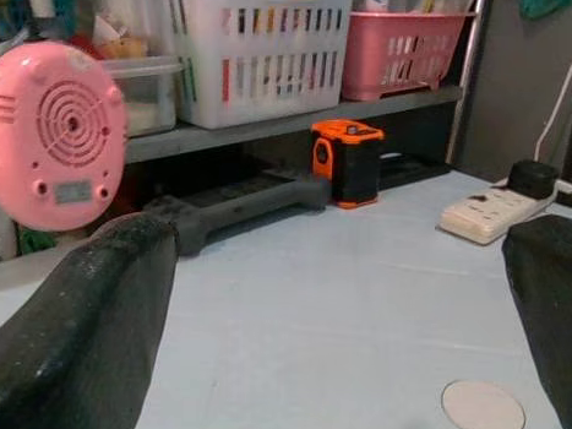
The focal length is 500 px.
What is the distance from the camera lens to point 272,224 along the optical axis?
531 mm

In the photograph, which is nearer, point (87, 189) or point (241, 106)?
point (87, 189)

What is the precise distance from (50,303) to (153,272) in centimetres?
2.2

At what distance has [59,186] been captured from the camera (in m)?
0.402

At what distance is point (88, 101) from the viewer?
1.391 feet

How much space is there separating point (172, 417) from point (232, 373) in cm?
4.9

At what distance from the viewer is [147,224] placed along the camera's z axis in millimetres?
86

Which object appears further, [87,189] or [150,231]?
[87,189]

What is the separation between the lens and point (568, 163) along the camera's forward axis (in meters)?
0.811

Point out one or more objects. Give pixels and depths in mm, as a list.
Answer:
- smooth pale blue table [309, 308]: 394 mm
- pink plastic basket [407, 53]: 750 mm
- round pink plastic gadget [50, 135]: 396 mm
- white power strip [489, 212]: 522 mm
- small round white disc [481, 408]: 298 mm
- long dark grey bar [237, 207]: 494 mm

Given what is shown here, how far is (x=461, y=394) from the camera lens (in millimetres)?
309

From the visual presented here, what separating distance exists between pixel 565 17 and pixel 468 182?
33.4 centimetres

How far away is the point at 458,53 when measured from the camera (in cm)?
85.3

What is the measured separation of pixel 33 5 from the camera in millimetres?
588

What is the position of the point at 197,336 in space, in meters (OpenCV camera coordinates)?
(-0.064, 0.088, 0.361)

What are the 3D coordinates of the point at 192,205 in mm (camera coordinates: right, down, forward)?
(-92, -9, 491)

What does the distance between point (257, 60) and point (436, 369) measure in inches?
15.14

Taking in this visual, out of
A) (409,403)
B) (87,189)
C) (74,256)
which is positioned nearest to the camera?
(74,256)
